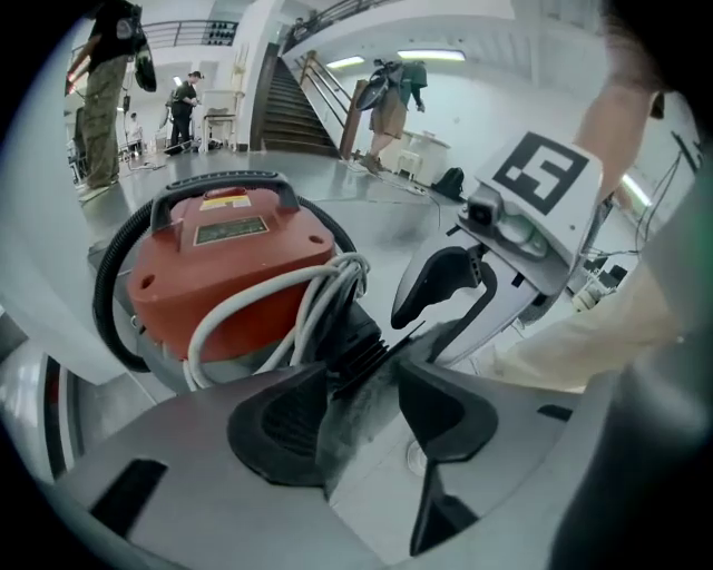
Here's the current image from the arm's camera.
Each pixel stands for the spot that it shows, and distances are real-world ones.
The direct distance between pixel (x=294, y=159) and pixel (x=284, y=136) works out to 3 ft.
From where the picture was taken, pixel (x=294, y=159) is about 4 ft away.
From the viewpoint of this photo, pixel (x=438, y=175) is 7 ft away.
